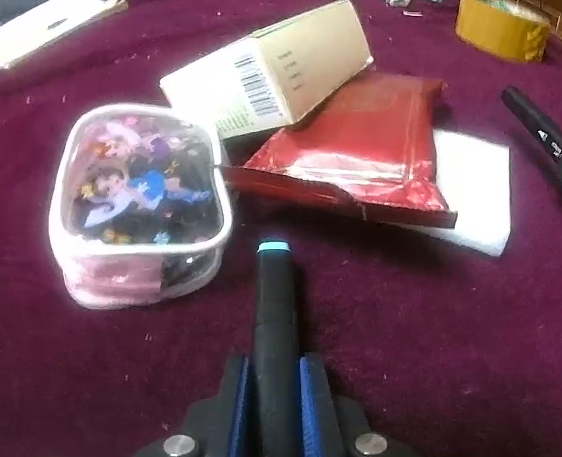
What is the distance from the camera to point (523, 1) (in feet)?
3.07

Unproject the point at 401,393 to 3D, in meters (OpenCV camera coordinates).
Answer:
(0.040, 0.054, 0.122)

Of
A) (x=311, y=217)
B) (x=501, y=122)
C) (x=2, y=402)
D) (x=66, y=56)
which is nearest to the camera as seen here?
(x=2, y=402)

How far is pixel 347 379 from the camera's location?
125 mm

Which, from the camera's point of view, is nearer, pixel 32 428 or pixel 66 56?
pixel 32 428

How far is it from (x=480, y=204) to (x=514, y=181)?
0.207ft

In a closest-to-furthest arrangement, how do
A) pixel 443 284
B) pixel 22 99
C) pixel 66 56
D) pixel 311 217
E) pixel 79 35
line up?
pixel 443 284 → pixel 311 217 → pixel 22 99 → pixel 66 56 → pixel 79 35

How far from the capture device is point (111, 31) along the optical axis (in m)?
0.38

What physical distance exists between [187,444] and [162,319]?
0.244 ft

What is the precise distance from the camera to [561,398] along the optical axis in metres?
0.12

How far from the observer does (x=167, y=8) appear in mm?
429

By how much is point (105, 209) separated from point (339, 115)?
0.10 m

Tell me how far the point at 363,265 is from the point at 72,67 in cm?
31.8

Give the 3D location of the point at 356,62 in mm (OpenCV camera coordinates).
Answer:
(42, -94, 213)

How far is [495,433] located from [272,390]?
0.08 m

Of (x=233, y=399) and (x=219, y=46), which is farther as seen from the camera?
(x=219, y=46)

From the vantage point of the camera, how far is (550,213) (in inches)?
7.36

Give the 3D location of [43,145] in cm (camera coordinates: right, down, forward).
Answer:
(-15.2, -5.6, 22.6)

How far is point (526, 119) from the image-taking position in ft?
0.66

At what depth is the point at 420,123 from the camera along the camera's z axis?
16.1 cm

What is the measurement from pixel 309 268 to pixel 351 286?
18 millimetres

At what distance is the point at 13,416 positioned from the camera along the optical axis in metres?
0.11

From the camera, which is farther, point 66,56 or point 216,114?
point 66,56
